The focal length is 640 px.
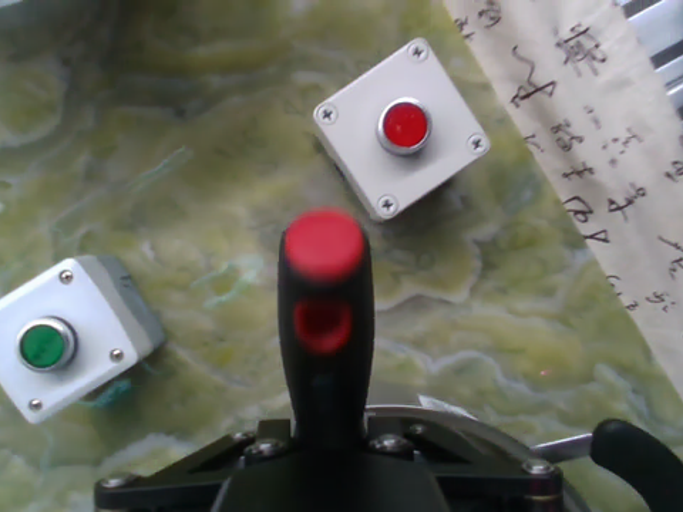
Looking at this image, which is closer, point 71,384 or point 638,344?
point 71,384

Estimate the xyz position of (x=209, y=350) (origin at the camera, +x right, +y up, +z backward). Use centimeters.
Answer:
(-8.9, -6.4, -43.5)

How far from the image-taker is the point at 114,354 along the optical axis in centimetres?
36.2

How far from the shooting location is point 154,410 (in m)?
0.435

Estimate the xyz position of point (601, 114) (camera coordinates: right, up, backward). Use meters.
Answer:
(0.176, 0.096, -0.437)

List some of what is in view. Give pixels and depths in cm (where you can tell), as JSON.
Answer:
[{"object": "green button", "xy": [60, 342], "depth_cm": 34.8}, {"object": "patterned cloth", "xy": [621, 185], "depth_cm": 43.0}, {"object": "black spoon handle", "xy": [325, 354]}, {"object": "red button", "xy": [403, 128], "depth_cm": 34.1}, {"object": "green marbled table", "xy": [208, 169], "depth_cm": 42.9}]

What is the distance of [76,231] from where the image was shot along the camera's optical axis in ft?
1.402

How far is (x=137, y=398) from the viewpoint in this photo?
43.4 centimetres

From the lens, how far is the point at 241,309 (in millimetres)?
435

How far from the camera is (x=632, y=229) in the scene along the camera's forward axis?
0.438m

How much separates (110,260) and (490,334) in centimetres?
25.7

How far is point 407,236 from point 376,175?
0.303 feet

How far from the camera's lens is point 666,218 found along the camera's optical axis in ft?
1.428

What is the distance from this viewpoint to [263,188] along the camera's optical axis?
432 mm

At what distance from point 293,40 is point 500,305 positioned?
227mm

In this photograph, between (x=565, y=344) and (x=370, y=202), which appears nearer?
(x=370, y=202)

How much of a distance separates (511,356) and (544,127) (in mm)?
157

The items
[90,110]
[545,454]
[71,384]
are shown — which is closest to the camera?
[545,454]
